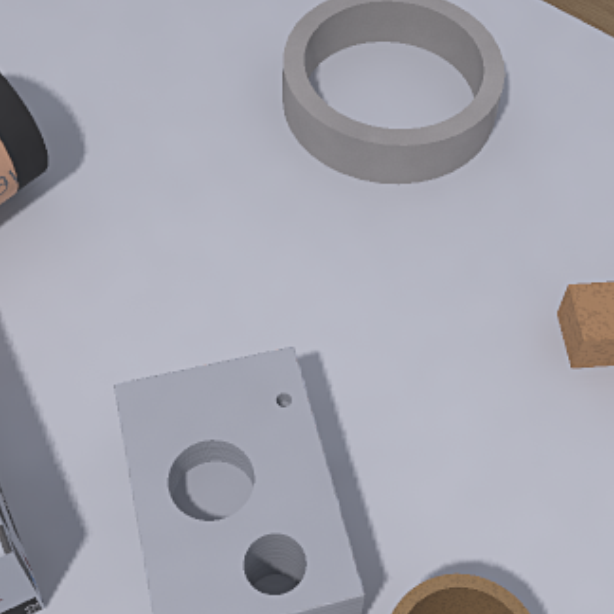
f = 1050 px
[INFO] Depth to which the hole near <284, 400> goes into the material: 5 mm
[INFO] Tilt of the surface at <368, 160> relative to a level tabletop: 90°
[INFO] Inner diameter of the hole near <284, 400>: 5 mm
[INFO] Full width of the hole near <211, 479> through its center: 26 mm
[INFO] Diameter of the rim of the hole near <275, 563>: 18 mm
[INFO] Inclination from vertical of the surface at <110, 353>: 90°
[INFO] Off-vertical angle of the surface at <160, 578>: 90°
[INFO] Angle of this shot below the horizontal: 57°
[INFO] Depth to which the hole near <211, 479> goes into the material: 16 mm
